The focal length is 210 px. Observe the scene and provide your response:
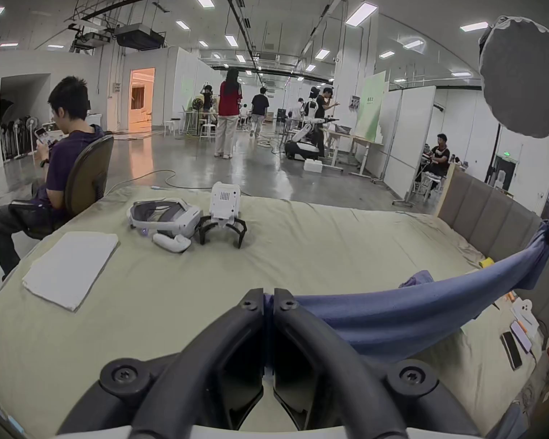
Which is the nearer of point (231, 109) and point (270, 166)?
point (231, 109)

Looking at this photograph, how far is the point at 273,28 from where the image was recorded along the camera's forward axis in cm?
494.3

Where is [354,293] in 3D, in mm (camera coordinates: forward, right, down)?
(556, 235, 221)

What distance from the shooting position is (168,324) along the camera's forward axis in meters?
0.376

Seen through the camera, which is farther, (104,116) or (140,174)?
(104,116)

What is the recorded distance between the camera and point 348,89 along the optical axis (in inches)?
185.79

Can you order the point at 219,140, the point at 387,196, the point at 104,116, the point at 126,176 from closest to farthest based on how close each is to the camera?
the point at 126,176
the point at 387,196
the point at 219,140
the point at 104,116

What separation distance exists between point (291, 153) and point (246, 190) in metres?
1.966

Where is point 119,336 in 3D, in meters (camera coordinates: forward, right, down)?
(0.306, -0.322, 0.259)

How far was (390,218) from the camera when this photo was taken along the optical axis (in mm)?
1023

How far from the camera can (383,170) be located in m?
3.363

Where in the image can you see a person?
[70,149]

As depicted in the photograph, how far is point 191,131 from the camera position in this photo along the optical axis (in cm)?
549.7

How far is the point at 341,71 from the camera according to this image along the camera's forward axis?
4.528 metres

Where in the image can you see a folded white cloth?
(70, 269)

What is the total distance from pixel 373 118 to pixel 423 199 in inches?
70.39

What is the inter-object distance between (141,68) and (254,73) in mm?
3903

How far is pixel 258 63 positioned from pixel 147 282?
7793 millimetres

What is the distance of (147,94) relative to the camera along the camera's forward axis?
5083mm
